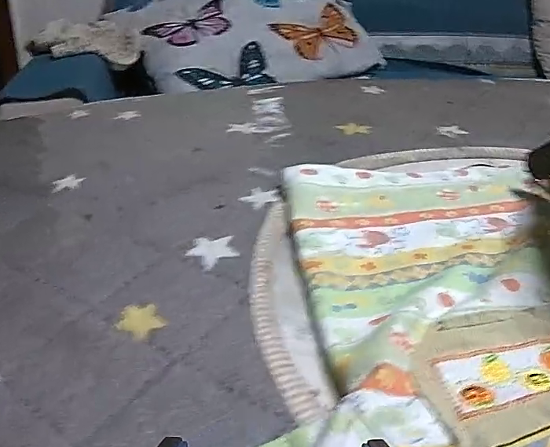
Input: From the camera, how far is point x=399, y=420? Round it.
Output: 18 cm
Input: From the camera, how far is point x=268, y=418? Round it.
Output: 19 cm
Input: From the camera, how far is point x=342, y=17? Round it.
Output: 155 cm
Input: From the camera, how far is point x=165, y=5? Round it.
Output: 148 cm
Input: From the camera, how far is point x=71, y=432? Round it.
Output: 19 cm
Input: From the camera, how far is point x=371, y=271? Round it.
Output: 27 cm
